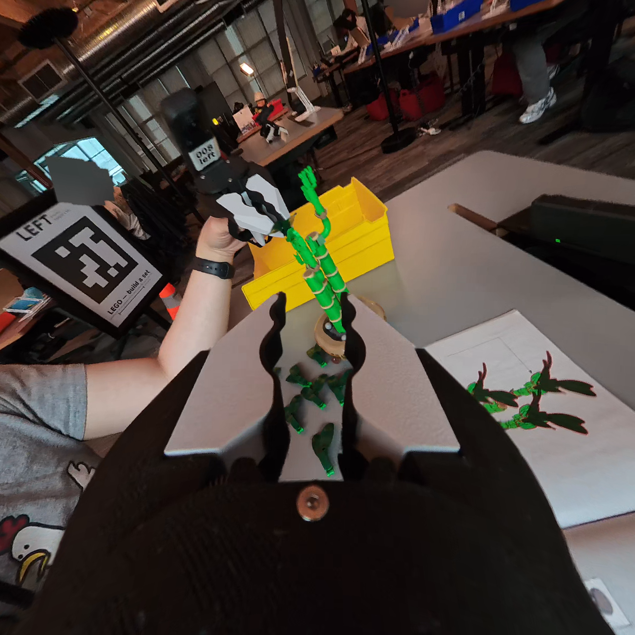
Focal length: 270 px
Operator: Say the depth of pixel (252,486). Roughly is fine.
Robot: The distance between the camera and pixel (252,486) comes out to 5 cm.
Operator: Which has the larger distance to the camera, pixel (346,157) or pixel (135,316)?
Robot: Looking at pixel (346,157) and pixel (135,316), the one further back is pixel (346,157).
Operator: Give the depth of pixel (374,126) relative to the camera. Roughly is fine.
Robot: The distance between the camera and pixel (374,126) comes out to 385 cm.
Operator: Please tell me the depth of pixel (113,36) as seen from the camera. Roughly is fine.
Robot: Pixel (113,36) has a depth from the camera of 431 cm.
